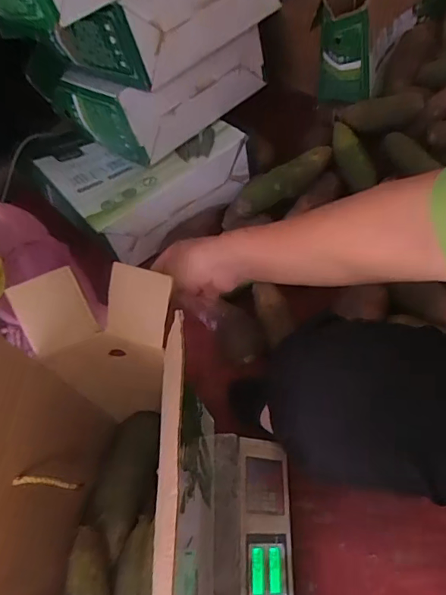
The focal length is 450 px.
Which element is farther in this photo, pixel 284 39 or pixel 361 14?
pixel 284 39

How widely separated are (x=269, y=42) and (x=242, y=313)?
61.6 cm

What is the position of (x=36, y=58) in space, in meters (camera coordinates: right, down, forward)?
(-0.352, -0.456, 0.914)

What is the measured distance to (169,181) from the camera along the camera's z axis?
0.901m

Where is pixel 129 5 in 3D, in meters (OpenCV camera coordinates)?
(-0.136, -0.433, 0.701)

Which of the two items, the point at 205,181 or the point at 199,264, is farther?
the point at 205,181

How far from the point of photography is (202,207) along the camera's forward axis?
0.953 m

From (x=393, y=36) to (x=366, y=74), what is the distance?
11.0 centimetres

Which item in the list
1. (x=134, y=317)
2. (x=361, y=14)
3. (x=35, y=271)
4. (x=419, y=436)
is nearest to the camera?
(x=419, y=436)

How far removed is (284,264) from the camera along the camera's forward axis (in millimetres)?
401

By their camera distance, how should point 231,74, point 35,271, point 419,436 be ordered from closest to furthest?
1. point 419,436
2. point 35,271
3. point 231,74

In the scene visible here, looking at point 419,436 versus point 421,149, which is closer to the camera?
point 419,436

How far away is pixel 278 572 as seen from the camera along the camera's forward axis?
60.6 cm

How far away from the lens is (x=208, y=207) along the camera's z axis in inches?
37.66

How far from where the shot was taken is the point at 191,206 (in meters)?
0.937

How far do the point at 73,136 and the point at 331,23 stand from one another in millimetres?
584

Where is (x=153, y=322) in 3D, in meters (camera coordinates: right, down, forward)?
(-0.066, 0.025, 0.441)

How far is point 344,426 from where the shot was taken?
40.8cm

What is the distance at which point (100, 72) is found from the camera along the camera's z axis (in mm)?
835

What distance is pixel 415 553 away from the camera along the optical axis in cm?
62.6

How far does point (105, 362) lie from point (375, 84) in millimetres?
915

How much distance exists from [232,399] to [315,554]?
260mm

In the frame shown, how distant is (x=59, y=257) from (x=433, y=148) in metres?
0.704
